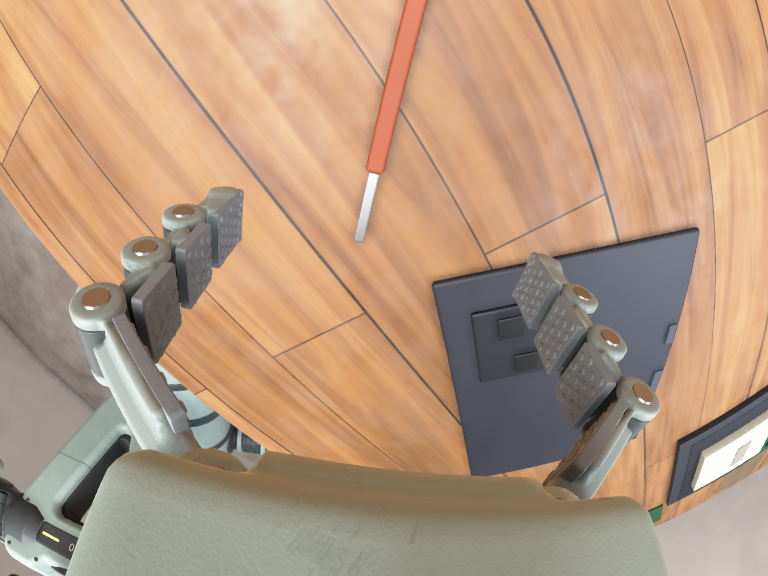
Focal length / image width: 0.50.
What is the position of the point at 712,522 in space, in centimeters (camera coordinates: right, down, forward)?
(168.3, 120.1, 117.9)

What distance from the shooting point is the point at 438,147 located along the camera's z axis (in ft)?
0.872

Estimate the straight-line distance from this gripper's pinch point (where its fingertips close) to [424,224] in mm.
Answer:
160

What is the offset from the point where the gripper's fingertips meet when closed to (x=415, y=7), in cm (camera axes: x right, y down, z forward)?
(1.9, -16.5, 5.4)

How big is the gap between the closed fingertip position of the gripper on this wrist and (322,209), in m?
0.162

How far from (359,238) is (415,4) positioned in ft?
0.599

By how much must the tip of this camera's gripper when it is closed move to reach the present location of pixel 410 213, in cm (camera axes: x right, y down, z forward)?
(1.9, -4.1, 14.8)

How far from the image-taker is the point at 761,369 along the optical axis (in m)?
0.426

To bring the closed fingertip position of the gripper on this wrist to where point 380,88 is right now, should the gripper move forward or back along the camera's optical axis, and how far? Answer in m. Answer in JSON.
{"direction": "forward", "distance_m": 0.093}

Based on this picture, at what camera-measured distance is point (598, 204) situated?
0.285 metres

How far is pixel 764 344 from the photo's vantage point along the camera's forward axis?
15.36 inches

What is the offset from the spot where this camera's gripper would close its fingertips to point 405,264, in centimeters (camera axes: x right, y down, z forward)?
(1.7, -0.2, 17.6)

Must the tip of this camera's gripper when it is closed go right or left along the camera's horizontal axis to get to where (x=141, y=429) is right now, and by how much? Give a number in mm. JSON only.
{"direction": "left", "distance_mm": 47}

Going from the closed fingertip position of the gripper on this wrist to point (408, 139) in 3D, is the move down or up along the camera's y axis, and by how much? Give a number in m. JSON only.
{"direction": "up", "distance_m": 0.090}

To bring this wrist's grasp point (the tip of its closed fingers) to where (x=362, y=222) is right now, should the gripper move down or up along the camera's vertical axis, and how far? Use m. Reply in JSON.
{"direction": "up", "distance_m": 0.034}

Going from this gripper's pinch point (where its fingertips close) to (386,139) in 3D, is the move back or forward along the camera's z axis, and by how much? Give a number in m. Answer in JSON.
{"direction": "forward", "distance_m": 0.109}

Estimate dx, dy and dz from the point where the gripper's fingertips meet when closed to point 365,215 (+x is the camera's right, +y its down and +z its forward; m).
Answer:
(-0.016, -0.039, 0.145)

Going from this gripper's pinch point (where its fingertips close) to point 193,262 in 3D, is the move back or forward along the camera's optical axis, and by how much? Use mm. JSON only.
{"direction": "back", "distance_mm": 46}
